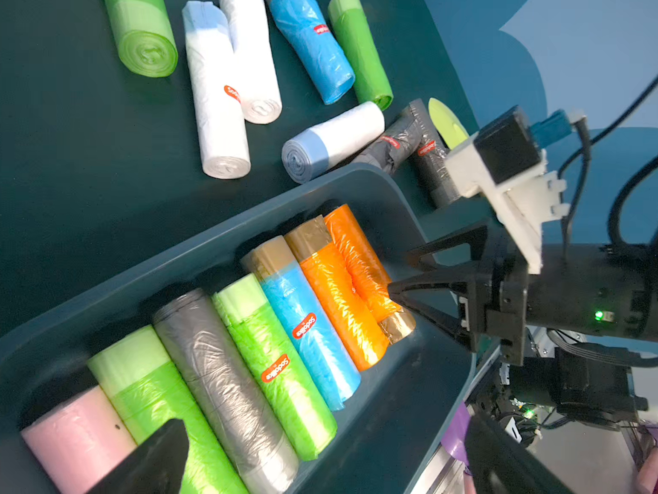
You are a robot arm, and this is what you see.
With respect to the fingers, the blue roll @ [291, 0] is located on the left.
With respect to the fingers, the green roll @ [273, 361] is located on the left.
Distance from the claw tips to the orange roll @ [316, 252] is estimated at 179 mm.
For the fingertips to be even with the blue roll @ [291, 0], the arm must advance 333 mm.
As far as I can tell, the green roll @ [273, 361] is 225 mm from the camera.
Looking through the wrist camera, the vertical separation between the gripper's forward line and the blue roll @ [291, 0] is 179 mm up.
